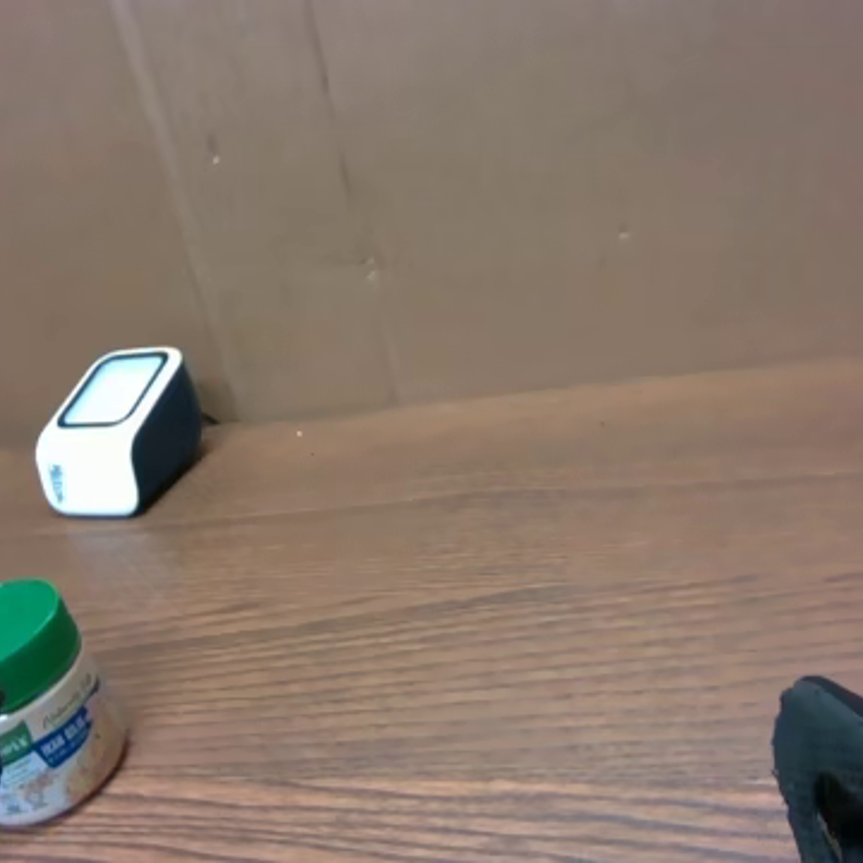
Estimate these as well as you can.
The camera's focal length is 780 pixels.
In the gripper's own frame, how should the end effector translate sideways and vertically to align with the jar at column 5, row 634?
163 mm left and 135 mm down.
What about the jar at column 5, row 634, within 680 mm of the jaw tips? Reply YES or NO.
YES.
